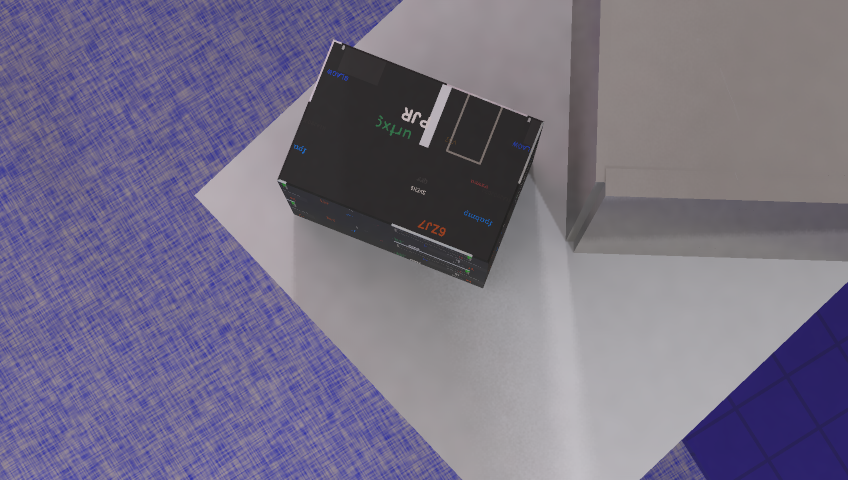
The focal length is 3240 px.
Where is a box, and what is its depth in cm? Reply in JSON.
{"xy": [408, 163], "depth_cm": 125.4}
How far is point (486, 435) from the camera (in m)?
1.397
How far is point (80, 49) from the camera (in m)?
2.161
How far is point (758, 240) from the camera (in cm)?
130.7
